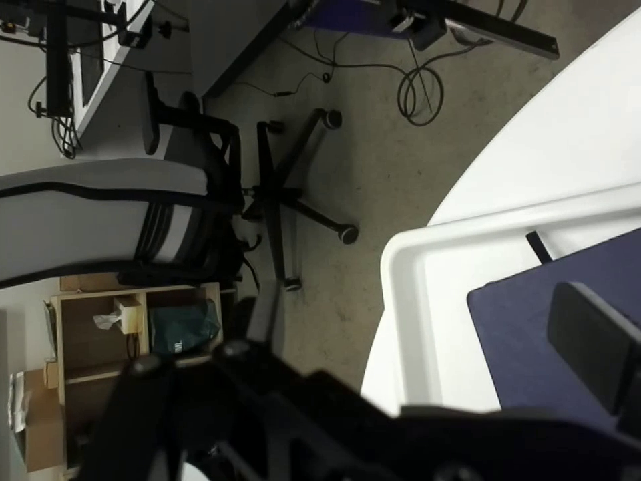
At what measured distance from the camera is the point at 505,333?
0.326m

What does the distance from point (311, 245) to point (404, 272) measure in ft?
5.016

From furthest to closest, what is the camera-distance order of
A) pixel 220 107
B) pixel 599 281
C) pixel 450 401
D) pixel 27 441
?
pixel 220 107 > pixel 27 441 > pixel 450 401 > pixel 599 281

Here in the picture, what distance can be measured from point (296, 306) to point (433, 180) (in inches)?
34.01

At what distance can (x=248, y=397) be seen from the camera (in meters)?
0.102

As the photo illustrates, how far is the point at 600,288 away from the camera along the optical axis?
0.901 feet

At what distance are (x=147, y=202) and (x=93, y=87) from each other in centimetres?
76.7

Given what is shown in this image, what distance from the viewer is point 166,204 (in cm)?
156.3

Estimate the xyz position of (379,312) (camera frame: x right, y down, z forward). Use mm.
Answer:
(194, 236, 1612)

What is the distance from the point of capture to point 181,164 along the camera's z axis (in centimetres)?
158.4

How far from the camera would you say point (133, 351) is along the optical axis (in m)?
2.347

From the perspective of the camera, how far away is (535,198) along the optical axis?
0.331 m

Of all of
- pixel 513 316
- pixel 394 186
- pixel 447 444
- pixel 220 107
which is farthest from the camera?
pixel 220 107

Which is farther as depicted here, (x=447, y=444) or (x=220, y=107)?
(x=220, y=107)

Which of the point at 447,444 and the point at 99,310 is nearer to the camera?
the point at 447,444

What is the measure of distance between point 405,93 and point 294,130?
64.3cm

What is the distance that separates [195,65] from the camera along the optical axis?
1.724ft

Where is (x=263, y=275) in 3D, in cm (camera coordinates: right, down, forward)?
(-26.7, 16.4, 229.4)

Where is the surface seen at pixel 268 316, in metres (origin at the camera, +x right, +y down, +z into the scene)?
(-0.014, 0.020, 0.131)

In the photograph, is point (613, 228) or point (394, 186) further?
point (394, 186)

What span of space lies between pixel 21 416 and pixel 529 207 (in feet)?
8.188

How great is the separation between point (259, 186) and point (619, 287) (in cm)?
174.4

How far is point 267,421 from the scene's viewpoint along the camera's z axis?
9.9 cm
